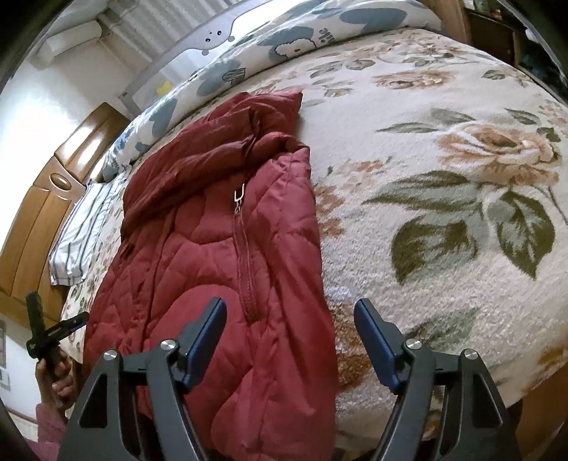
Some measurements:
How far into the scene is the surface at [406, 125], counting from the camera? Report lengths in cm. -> Around 22.7 centimeters.
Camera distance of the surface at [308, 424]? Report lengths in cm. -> Around 8.9 centimeters.
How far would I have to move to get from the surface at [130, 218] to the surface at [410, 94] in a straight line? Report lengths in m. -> Around 0.565 meters.
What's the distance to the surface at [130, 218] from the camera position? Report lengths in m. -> Around 0.354 meters.
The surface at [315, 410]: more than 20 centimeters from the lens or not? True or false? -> False.
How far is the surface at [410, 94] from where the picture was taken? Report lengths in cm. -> Around 26.0 centimeters.
